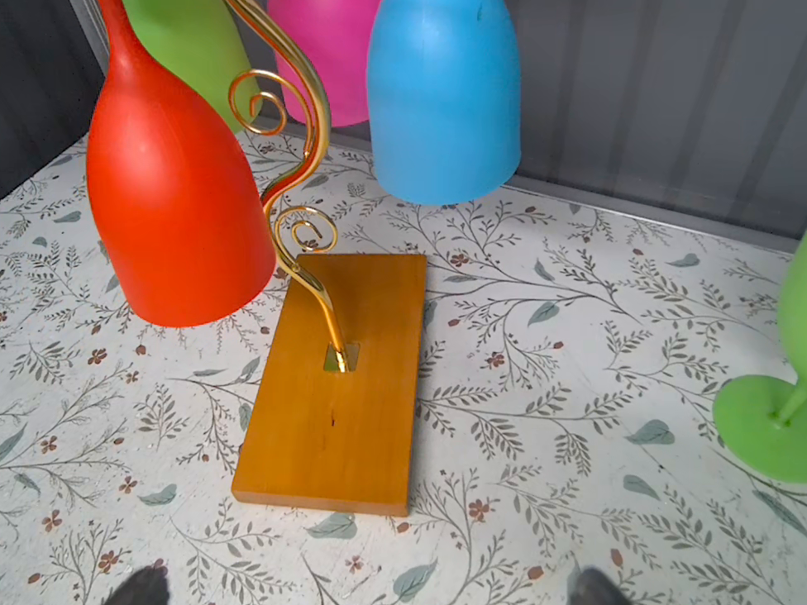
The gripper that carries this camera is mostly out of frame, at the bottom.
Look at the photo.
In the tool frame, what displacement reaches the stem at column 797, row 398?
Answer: right by 26.9 cm, down by 13.1 cm, forward by 22.6 cm
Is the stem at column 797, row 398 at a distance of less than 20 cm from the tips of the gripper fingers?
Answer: no
